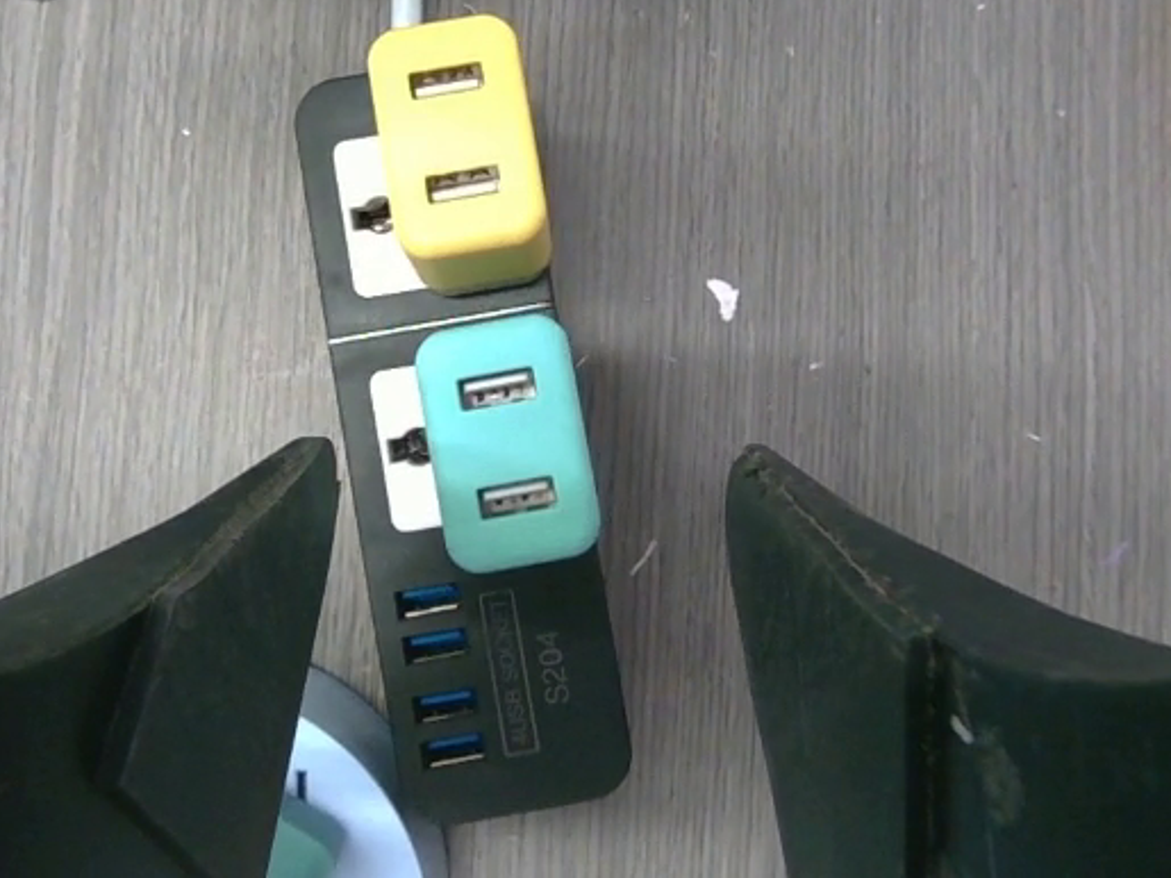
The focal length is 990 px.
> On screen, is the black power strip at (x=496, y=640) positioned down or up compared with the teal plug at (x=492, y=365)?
down
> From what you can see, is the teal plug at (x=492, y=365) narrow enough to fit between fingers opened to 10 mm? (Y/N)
N
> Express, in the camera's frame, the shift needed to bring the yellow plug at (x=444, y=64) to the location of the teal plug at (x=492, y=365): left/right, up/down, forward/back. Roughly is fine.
right by 8 mm, then down by 50 mm, then back by 4 mm
